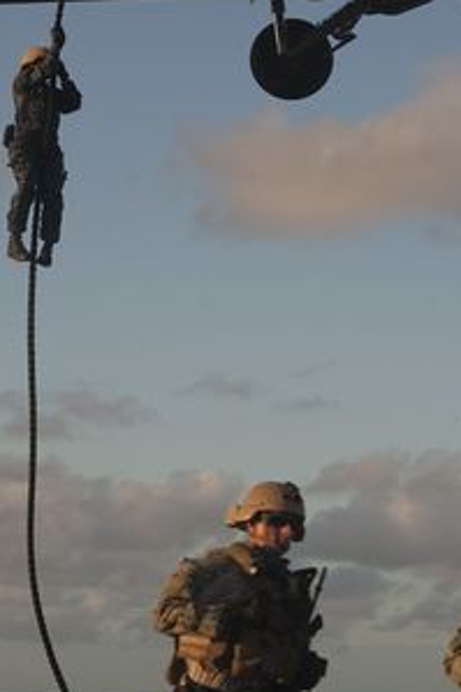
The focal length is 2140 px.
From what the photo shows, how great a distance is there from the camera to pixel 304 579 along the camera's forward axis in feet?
33.3

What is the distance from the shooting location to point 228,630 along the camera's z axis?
9.94 meters

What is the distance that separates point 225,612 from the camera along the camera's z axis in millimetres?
9936

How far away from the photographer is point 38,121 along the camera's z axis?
14417mm

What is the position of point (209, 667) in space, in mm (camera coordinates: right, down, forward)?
(-97, 1496, 9961)

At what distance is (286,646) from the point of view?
1001 cm

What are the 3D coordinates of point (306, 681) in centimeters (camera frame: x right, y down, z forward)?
(36, 158, 1008)

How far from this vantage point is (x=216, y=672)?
9.94 metres

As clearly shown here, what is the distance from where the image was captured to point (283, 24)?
18775 mm

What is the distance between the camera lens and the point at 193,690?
998 centimetres

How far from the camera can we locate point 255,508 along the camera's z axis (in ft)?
32.8

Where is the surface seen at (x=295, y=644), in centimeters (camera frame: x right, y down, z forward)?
(30, 140, 1005)
